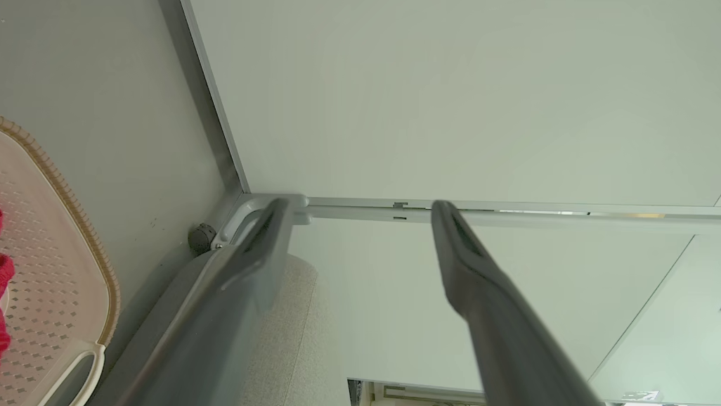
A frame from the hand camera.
Given 100 mm, is the spot at (x=13, y=172) nearer the camera than that?
Options: No | Yes
No

what depth is the spot at (x=464, y=350) at
Options: 1292 mm | 2286 mm | 730 mm | 4044 mm
1292 mm

Distance of the spot at (x=410, y=109) from the lens?
Options: 724 mm | 373 mm
724 mm

Report the point-to-point distance between the spot at (x=395, y=334) and the spot at (x=613, y=255).
Options: 739 mm | 235 mm | 417 mm
739 mm

Does the spot at (x=212, y=226) or the spot at (x=342, y=276) sit farther from the camera?
Options: the spot at (x=212, y=226) | the spot at (x=342, y=276)
the spot at (x=342, y=276)

Give me the range from the camera to the spot at (x=395, y=334).
Options: 4449 mm | 1284 mm | 2390 mm
1284 mm

Estimate the distance between the camera and the spot at (x=613, y=255).
Options: 1597 mm | 916 mm
916 mm

